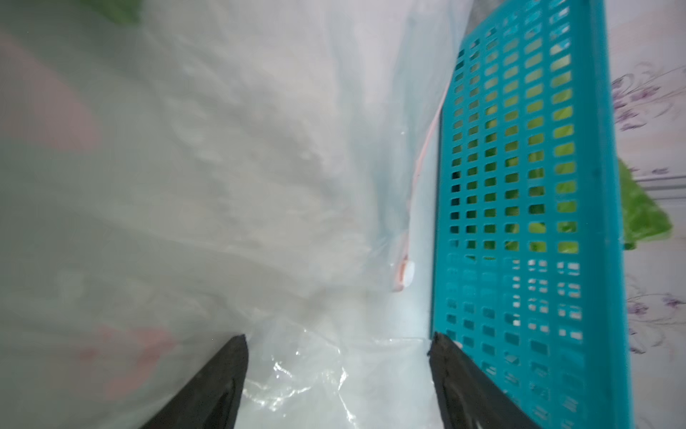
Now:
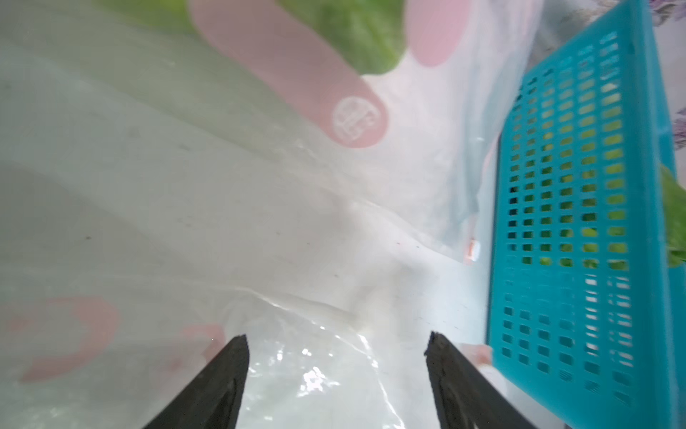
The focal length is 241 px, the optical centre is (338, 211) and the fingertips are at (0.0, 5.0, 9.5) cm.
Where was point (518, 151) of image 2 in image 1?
[460, 128]
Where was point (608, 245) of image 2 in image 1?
[557, 244]
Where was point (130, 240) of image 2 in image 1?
out of view
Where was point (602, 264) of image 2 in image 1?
[551, 262]
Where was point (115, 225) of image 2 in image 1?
out of view
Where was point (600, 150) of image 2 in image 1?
[548, 127]
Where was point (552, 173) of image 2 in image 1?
[497, 156]
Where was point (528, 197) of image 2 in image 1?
[471, 184]
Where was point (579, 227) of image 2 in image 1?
[526, 221]
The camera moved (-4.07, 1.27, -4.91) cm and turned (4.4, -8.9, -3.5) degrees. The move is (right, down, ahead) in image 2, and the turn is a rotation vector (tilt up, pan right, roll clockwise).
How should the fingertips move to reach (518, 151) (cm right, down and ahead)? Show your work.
In image 1: (460, 128)
Lens distortion: small
With the camera's turn undone = (460, 128) rotated by (-4.4, 8.9, 3.5) degrees = (513, 150)
Disparity in x = 513 - 518 = -5 px, too small to triangulate
Depth ≈ 23.7 cm
Right of the camera ≈ 17.7 cm
Down from the camera ≈ -5.6 cm
Offset = (right, down, depth) - fingertips = (17.7, -5.6, 23.7) - (0.0, 5.0, 9.5) = (17.7, -10.6, 14.2) cm
Between the fingers? no
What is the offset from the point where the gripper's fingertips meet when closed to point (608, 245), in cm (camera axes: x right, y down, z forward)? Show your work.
In image 1: (557, 244)
Lens distortion: small
With the camera's turn undone = (557, 244) rotated by (-4.4, 8.9, 3.5) degrees = (639, 288)
Disparity in y = 288 - 245 = 43 px
Pixels from centre = 288 - 211 = 77 px
Depth = (focal length · move down - pixels from centre · move ahead) / disparity = (241 · 1.27 - 77 · (-4.91)) / 43 = (306.07 - (-378.07)) / 43 = 684.14 / 43 = 15.9 cm
Right of the camera = (x - centre x) · depth / focal length = (608 - 338) · 15.9 / 241 = 17.8 cm
Down from the camera = (y - centre y) · depth / focal length = (245 - 211) · 15.9 / 241 = 2.2 cm
Offset = (right, down, depth) - fingertips = (17.8, 2.2, 15.9) - (0.0, 5.0, 9.5) = (17.8, -2.8, 6.4) cm
Between the fingers? no
